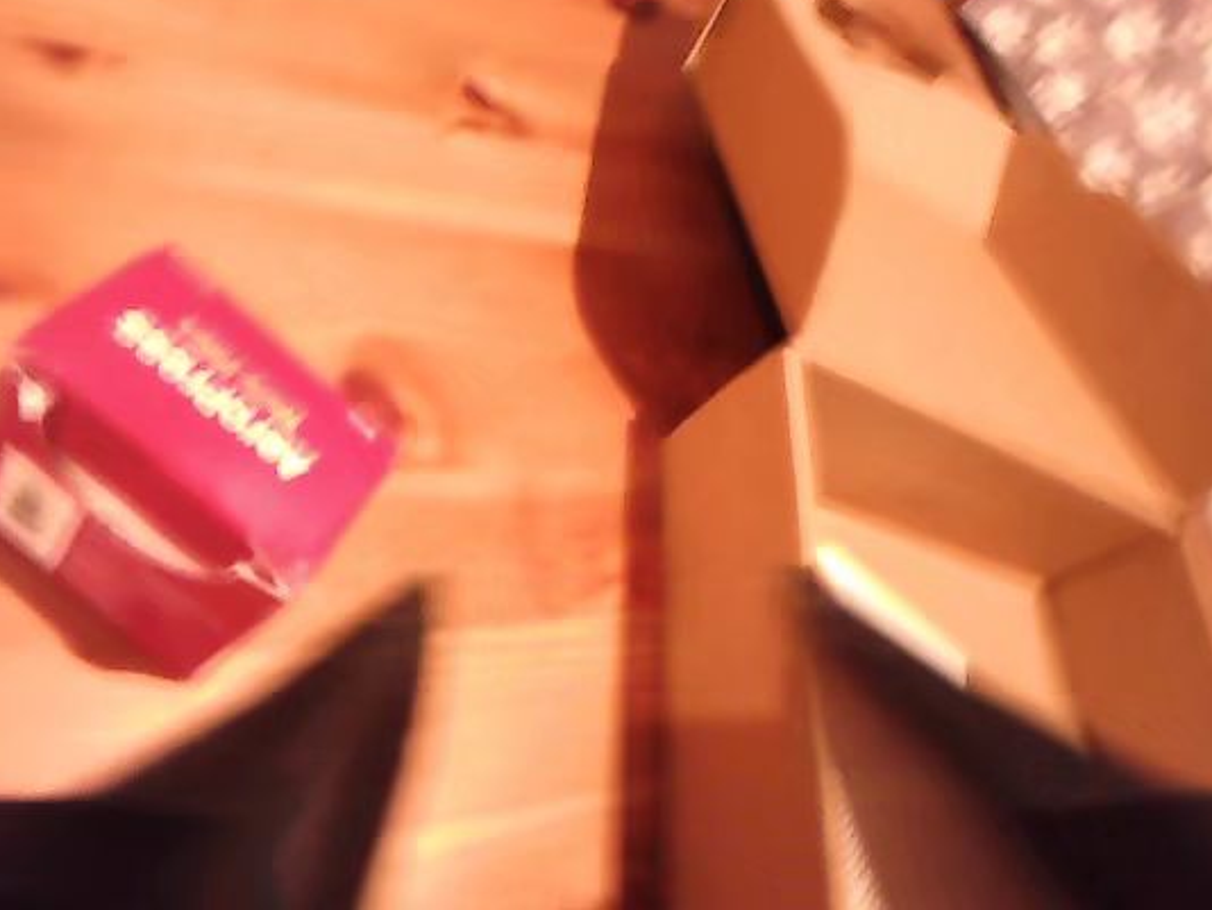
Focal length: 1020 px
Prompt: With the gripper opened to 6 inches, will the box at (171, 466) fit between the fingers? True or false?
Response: true

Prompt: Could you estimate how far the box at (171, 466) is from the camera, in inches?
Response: about 7 inches

